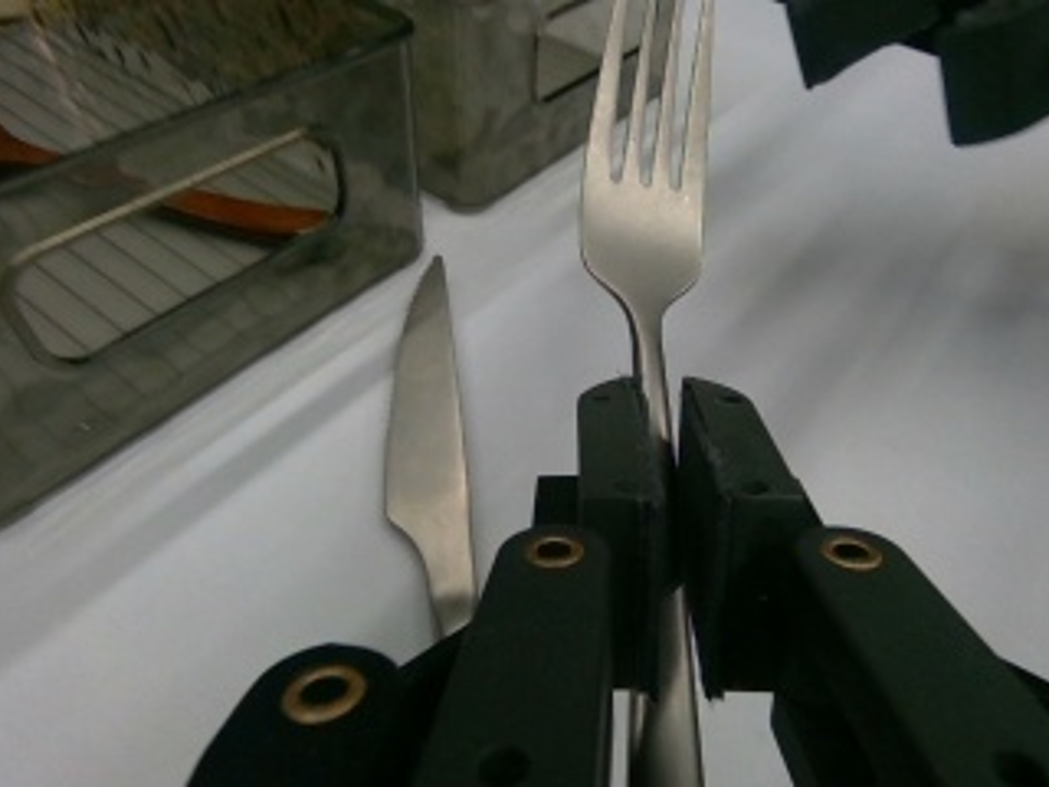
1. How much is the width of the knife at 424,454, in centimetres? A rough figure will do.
Edge to edge, the knife at 424,454 spans 2 centimetres.
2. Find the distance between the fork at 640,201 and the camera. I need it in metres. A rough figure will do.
The camera is separated from the fork at 640,201 by 0.13 metres.
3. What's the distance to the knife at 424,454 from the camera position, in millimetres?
The distance between the lens and the knife at 424,454 is 188 millimetres.
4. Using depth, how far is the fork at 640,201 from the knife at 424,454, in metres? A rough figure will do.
The 3D distance between the fork at 640,201 and the knife at 424,454 comes to 0.09 metres.
